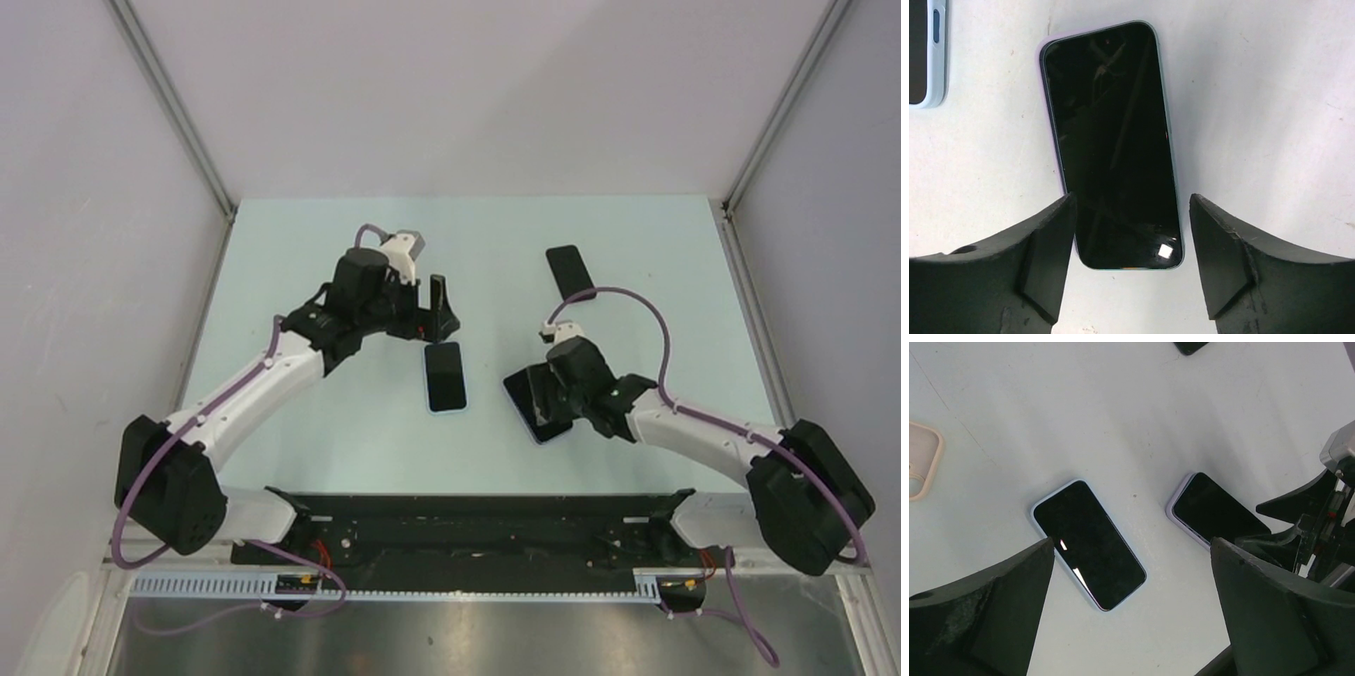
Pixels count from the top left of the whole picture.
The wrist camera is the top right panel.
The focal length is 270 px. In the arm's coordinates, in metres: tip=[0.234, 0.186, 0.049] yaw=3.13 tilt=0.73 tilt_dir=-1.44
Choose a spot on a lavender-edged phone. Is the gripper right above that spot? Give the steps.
Lavender-edged phone: pixel (1112, 139)
Where the gripper would land: (1138, 187)
Gap right in the picture ≈ -0.016 m
Gap up in the picture ≈ 0.031 m
Picture right, in the arm's axes = (cos(yaw), sin(yaw)) = (cos(3.13), sin(3.13)) = (-1.000, 0.012)
Picture up, in the arm's axes = (-sin(yaw), cos(yaw)) = (-0.012, -1.000)
Move = gap right * picture right + gap up * picture up = -0.016 * (-1.000, 0.012) + 0.031 * (-0.012, -1.000) = (0.016, -0.031) m
New position = tip + move = (0.234, 0.186) + (0.016, -0.031) = (0.250, 0.155) m
Distance to move = sqrt(0.016^2 + (-0.031)^2) = 0.035 m
Lined up (within 0.02 m)? 0.035 >= 0.02, so no
